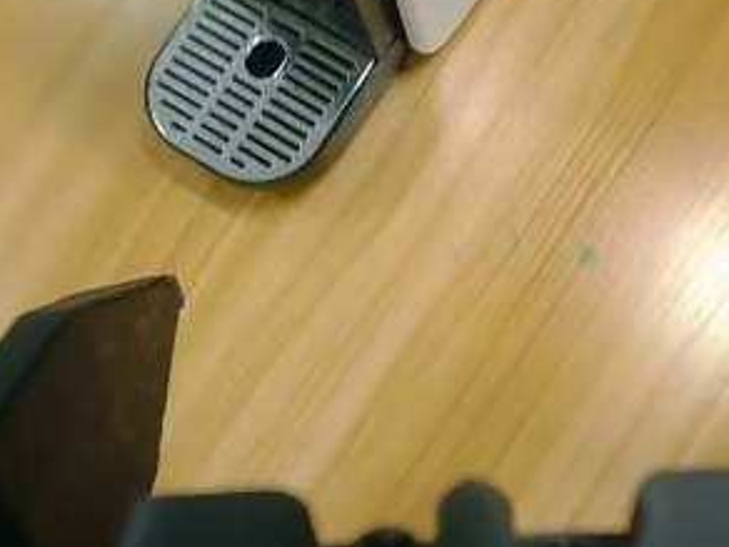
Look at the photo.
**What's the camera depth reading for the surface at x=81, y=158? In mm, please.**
Approx. 365 mm

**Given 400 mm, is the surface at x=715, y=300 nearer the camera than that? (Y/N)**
Y

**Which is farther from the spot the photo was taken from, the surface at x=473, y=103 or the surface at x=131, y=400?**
The surface at x=473, y=103

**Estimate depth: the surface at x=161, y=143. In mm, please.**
Approx. 359 mm

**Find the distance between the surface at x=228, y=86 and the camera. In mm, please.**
Approx. 328 mm

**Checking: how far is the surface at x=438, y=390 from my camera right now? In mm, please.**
Approx. 306 mm

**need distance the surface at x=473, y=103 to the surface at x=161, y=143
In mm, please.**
Approx. 143 mm

